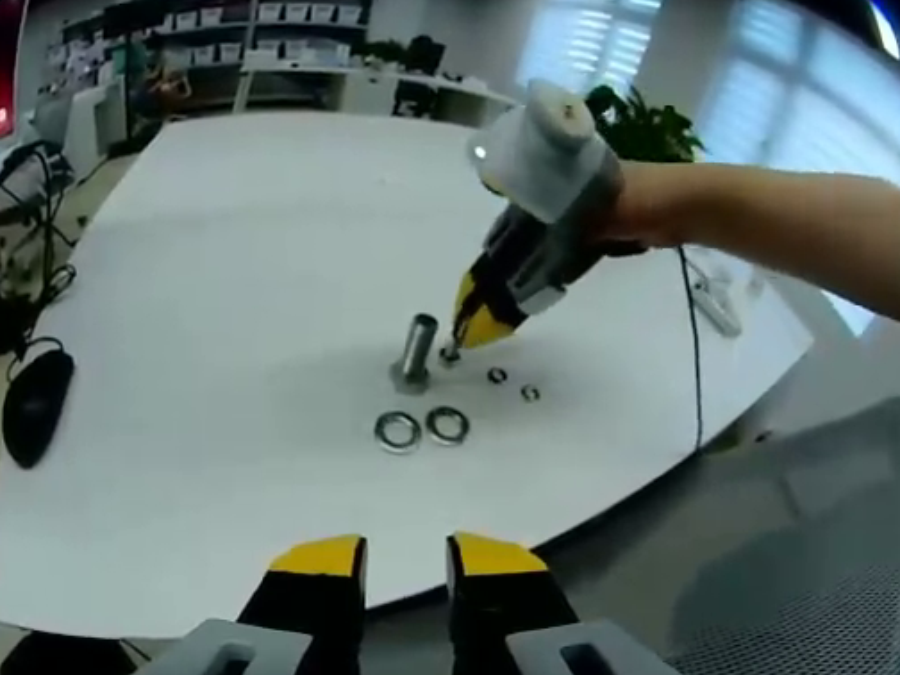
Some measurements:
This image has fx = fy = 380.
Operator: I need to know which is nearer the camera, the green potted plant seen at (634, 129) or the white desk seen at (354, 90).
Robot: The green potted plant.
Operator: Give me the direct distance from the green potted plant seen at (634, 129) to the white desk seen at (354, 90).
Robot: 257.3 centimeters.
